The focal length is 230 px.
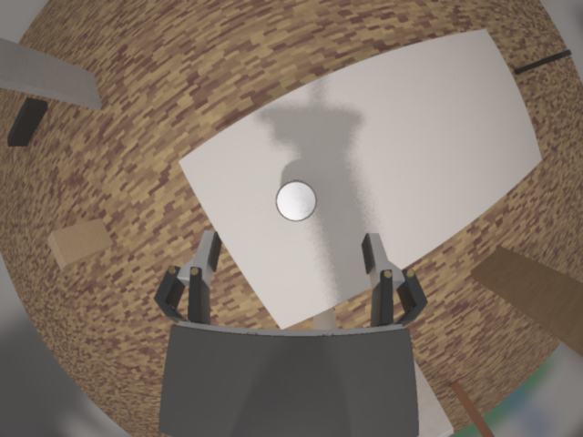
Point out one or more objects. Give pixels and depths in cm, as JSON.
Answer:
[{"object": "can", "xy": [296, 200], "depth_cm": 40.2}]

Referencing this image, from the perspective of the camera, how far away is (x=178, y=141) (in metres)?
1.230

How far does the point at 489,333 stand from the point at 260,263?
2.410 metres

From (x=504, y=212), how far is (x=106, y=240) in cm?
299.2

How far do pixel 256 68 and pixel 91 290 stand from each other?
2217 mm

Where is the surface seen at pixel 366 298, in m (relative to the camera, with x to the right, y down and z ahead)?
(0.484, 0.514, 1.378)

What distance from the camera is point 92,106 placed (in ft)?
3.594

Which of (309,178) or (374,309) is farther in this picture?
(309,178)

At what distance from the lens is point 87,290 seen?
1453 millimetres

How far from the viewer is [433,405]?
0.882 metres

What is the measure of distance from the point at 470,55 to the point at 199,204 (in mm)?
1453

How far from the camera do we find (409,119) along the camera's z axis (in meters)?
0.472

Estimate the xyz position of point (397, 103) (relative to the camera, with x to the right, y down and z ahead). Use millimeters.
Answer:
(253, -275, 465)

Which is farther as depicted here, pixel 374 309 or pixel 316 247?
pixel 316 247

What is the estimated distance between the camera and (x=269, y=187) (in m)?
0.508

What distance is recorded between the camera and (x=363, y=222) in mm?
518

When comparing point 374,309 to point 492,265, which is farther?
point 492,265

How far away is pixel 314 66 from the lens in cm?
113.9
